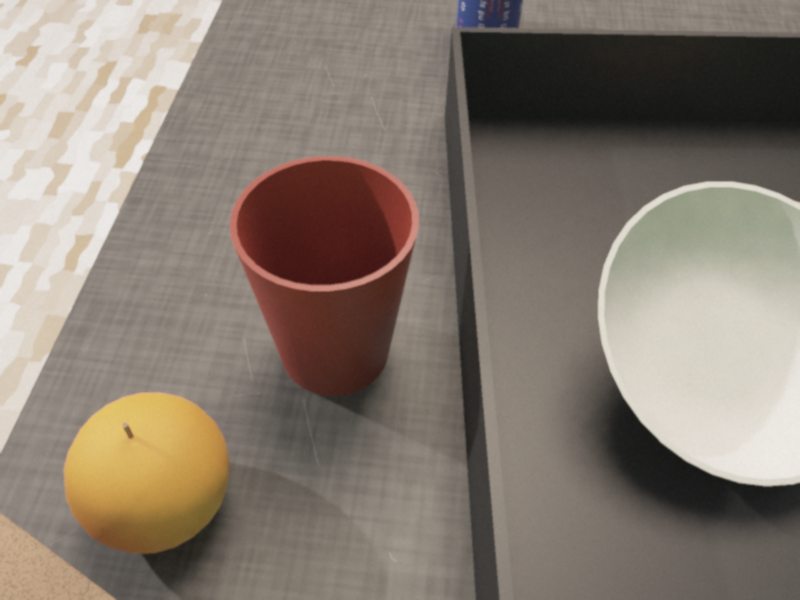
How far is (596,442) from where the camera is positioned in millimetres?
403

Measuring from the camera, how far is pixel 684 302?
42.0 cm

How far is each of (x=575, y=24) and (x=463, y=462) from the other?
17.12 inches

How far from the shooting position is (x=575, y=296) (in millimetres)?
465

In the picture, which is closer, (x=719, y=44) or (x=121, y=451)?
(x=121, y=451)

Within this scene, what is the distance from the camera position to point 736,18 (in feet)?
2.204

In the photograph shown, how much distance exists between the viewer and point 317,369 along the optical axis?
39.4 centimetres

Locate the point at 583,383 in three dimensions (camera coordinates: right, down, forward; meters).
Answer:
(0.103, 0.047, 0.426)

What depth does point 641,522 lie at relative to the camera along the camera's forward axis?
1.233ft

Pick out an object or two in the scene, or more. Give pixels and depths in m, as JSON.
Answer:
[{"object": "bowl", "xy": [711, 327], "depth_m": 0.418}]

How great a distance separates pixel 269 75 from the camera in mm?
605

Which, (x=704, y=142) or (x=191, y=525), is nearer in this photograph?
(x=191, y=525)

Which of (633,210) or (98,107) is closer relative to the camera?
(633,210)

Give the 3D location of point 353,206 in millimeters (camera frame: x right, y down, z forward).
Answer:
(-24, -49, 399)

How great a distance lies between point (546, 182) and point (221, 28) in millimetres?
317

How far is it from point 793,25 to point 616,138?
24.6 cm

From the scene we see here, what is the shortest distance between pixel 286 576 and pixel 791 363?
29.2 cm

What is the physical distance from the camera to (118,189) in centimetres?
165.9
